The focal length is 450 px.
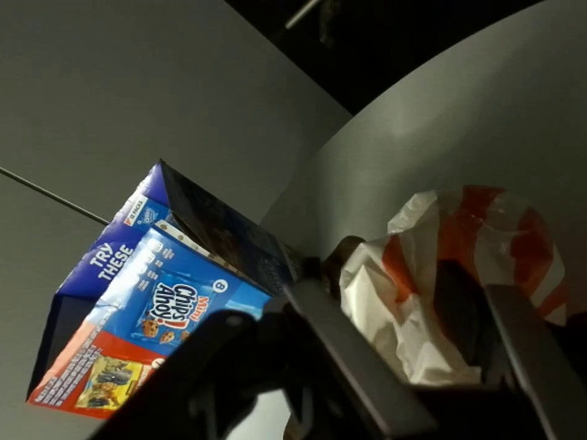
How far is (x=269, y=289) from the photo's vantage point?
1.491ft

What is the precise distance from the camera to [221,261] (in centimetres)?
42.9

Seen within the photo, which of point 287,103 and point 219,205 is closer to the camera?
point 219,205

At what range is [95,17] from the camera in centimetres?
94.0

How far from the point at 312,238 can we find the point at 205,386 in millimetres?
510

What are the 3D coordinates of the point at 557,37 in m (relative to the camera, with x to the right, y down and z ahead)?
(0.277, -0.191, 0.468)

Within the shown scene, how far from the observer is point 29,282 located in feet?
2.426

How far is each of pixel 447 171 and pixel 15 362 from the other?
0.697 meters

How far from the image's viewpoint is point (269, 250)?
542mm

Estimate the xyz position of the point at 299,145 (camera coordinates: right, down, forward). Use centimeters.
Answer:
(1.7, -21.5, 128.7)

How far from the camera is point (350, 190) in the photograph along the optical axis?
60.0cm

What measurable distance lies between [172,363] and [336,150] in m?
0.589

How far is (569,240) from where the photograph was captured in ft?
1.156

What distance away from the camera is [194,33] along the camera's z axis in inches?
44.13

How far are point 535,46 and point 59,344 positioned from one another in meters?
0.612

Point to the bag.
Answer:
(417, 305)

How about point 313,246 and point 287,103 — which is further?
point 287,103

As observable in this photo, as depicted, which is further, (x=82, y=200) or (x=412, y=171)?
(x=82, y=200)
